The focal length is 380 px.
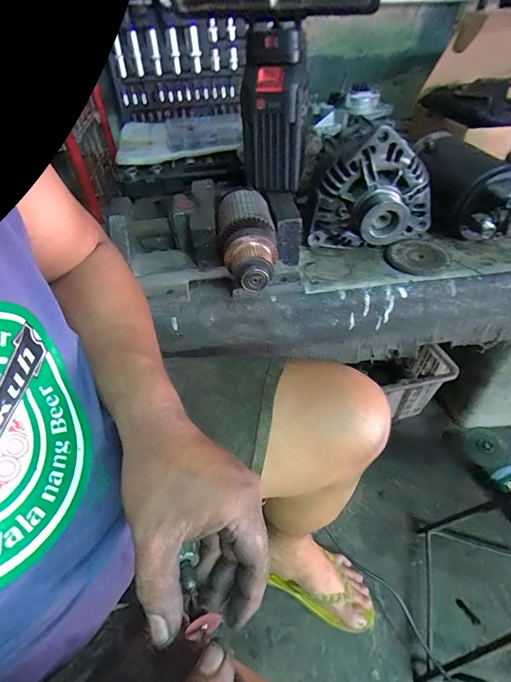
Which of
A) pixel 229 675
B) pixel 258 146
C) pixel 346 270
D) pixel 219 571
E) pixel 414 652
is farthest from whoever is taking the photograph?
pixel 414 652

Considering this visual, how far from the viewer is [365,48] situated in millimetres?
803

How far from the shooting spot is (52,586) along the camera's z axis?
0.255m

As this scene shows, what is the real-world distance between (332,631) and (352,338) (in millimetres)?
565

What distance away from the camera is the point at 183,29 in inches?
30.69

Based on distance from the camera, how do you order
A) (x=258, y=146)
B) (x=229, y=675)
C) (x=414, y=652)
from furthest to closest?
(x=414, y=652) > (x=258, y=146) > (x=229, y=675)

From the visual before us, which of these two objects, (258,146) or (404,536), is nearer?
(258,146)

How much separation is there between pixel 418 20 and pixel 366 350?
82.0 cm

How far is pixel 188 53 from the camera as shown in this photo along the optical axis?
80.8 cm

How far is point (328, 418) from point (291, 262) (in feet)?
0.781

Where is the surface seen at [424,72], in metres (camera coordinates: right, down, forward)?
(0.388, -0.618, 0.865)

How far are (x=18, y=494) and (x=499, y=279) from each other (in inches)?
24.77

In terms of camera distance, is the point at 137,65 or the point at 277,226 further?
the point at 137,65

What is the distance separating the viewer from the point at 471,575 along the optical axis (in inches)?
29.98

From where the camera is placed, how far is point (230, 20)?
78.0 cm

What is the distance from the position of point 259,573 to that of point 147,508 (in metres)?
0.084

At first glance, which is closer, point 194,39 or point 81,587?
point 81,587

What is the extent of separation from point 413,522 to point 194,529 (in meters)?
0.756

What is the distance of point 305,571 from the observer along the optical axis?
680mm

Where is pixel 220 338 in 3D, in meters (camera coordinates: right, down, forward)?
(-0.049, -0.004, 0.519)

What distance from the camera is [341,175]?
498 millimetres

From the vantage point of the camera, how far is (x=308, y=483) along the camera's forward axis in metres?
0.401

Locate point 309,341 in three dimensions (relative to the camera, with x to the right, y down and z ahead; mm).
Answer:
(80, 1, 554)
